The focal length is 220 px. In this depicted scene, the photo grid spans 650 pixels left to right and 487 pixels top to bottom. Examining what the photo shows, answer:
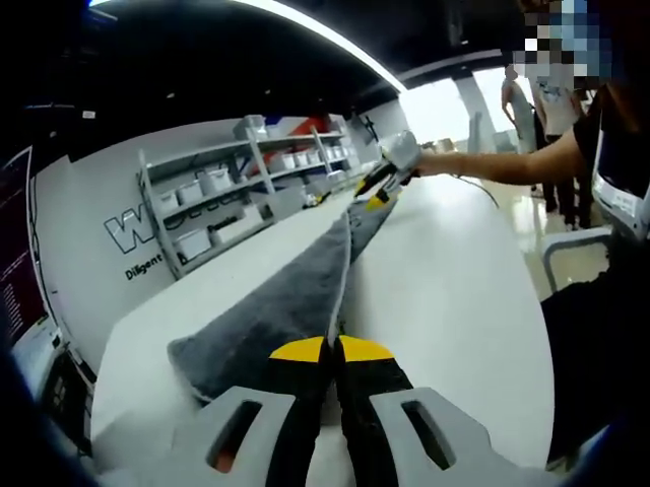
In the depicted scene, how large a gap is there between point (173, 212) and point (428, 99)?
21.344ft

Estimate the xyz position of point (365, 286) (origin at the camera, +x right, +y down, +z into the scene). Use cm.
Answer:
(4.4, 5.3, 26.0)

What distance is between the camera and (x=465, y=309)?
5.97 inches

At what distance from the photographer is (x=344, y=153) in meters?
4.604

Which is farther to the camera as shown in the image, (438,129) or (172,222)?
(438,129)

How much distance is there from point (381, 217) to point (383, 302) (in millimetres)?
343

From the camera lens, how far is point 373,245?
0.386 m

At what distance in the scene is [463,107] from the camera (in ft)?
13.670

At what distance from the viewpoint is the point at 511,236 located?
0.689 feet

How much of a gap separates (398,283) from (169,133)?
341.8 cm

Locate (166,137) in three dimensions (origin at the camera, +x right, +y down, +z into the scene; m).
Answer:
(-2.290, -1.484, 2.091)

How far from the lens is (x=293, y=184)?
157.03 inches

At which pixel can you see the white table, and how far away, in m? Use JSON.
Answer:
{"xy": [447, 294], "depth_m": 0.182}

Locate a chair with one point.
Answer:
(569, 244)

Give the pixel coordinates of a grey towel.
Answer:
(295, 294)

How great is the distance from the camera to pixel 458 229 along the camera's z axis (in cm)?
30.0

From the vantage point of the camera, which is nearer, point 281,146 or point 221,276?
point 221,276

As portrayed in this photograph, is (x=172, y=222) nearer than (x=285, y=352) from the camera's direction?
No

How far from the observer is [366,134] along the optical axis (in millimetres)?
2318

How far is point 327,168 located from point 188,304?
3.735 m
